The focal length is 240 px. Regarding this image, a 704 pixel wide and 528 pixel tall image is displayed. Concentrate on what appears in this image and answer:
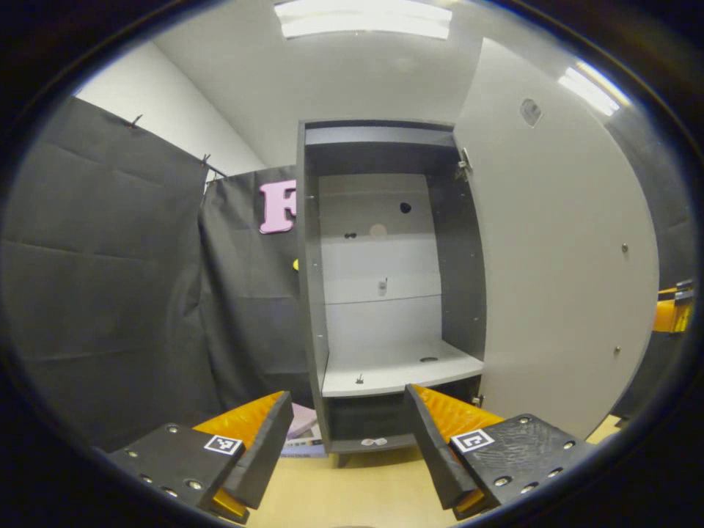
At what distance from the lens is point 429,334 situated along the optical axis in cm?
74.7

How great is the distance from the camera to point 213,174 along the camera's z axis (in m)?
1.461

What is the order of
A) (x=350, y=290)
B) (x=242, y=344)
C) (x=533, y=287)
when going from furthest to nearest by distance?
(x=242, y=344) > (x=350, y=290) > (x=533, y=287)

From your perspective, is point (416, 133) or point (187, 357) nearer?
point (416, 133)

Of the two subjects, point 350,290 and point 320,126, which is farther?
point 350,290

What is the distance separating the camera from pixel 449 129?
1.686ft

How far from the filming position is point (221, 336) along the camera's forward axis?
1043mm

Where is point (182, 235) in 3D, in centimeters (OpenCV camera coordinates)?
(-93.3, -18.1, 104.1)

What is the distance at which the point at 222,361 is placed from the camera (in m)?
1.016

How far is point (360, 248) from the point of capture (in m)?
0.765

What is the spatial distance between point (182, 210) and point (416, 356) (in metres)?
1.394

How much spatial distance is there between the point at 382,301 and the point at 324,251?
0.868 feet

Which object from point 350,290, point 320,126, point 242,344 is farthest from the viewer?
point 242,344

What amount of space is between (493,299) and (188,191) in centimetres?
156.2

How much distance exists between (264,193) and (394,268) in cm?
96.0

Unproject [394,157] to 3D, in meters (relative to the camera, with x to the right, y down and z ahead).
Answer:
(0.126, -0.355, 0.616)

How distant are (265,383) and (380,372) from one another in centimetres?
81.4

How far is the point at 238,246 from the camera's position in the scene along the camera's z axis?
1.177 meters

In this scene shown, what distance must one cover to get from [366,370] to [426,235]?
1.752ft

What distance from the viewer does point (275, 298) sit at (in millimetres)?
1114

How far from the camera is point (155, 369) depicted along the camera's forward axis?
665 millimetres

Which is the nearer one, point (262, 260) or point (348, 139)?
point (348, 139)

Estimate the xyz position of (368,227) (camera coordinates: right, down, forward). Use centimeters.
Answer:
(5.6, -13.8, 77.4)
